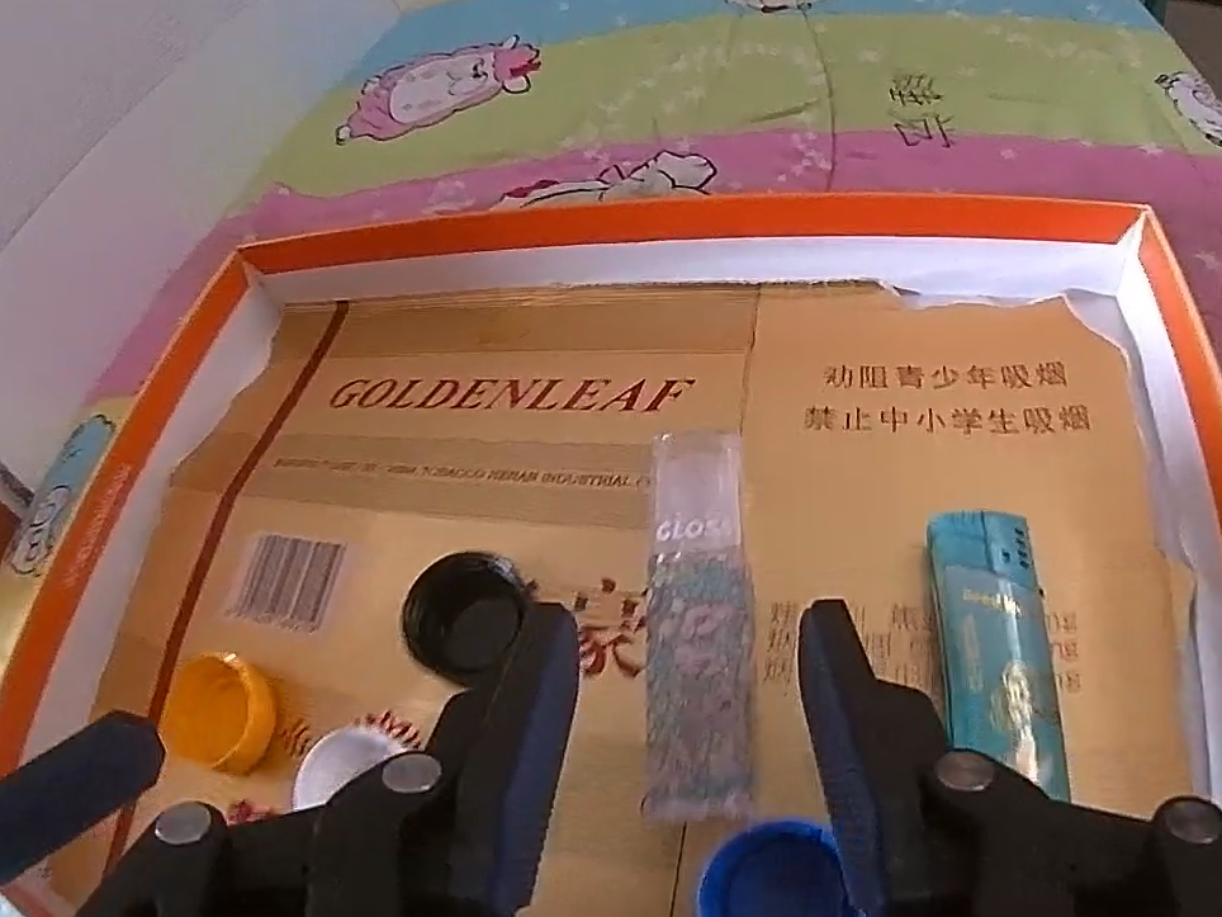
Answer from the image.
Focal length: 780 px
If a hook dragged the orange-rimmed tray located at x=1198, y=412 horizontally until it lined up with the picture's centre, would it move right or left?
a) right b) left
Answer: b
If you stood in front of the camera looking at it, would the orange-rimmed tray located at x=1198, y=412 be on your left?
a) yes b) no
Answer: a
